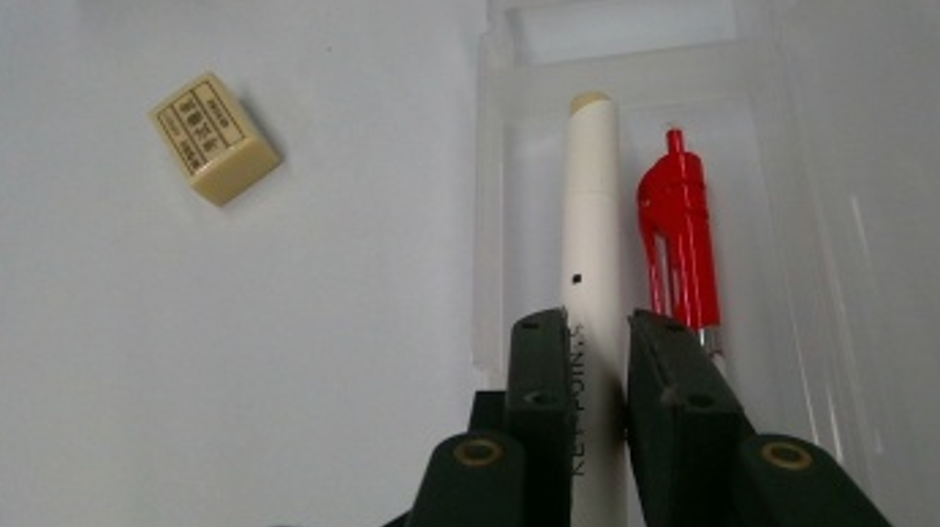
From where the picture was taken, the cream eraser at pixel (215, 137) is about 6.4 inches away.
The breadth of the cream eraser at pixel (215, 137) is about 0.9 inches.
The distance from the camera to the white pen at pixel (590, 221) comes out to 3.9 inches.
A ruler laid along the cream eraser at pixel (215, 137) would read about 1.4 inches.
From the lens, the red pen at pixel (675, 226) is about 5.3 inches away.
